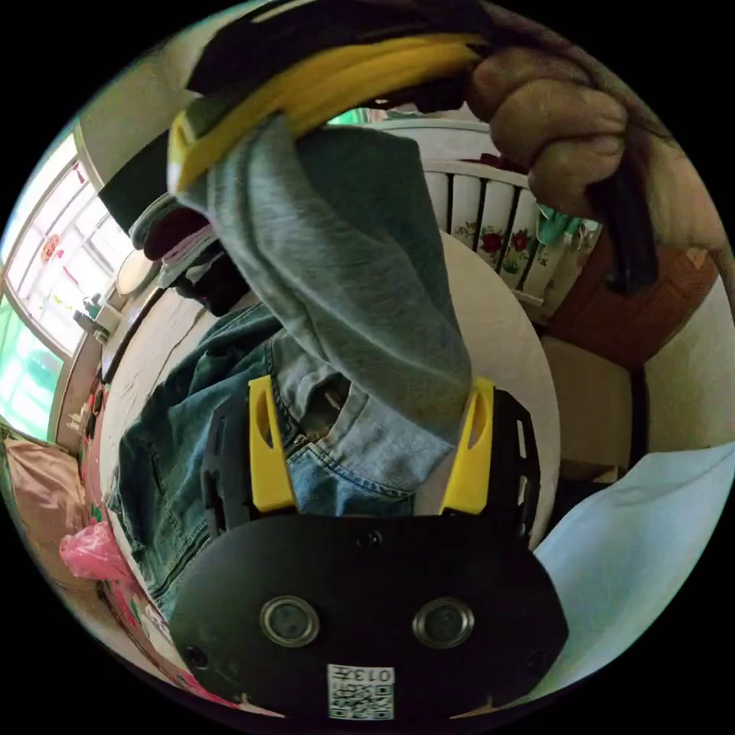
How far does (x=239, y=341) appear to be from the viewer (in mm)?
284

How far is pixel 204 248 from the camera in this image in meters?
0.274

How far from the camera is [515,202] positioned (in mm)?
538

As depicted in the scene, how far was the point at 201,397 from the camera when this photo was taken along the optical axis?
25.3cm

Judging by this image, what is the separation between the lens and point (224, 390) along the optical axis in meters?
0.253
